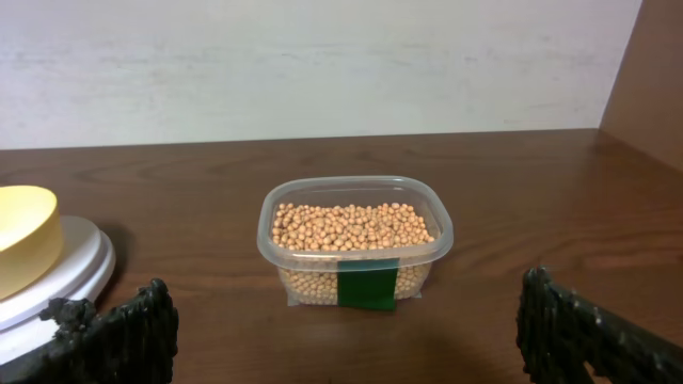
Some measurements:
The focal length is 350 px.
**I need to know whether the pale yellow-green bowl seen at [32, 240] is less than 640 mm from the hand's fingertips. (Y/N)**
Y

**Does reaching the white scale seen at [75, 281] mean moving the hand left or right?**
My answer: left.

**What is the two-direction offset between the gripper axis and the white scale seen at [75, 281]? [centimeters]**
The sideways and vertical offset from the gripper's axis to the white scale seen at [75, 281] is 21.7 cm left and 11.4 cm down.

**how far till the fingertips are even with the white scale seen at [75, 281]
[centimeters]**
The white scale seen at [75, 281] is 15.2 cm ahead.

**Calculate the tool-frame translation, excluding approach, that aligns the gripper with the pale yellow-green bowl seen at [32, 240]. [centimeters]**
In the gripper's frame, pointing the fingers straight at the pale yellow-green bowl seen at [32, 240] calls for a shift of 23.1 cm left and 7.1 cm down.

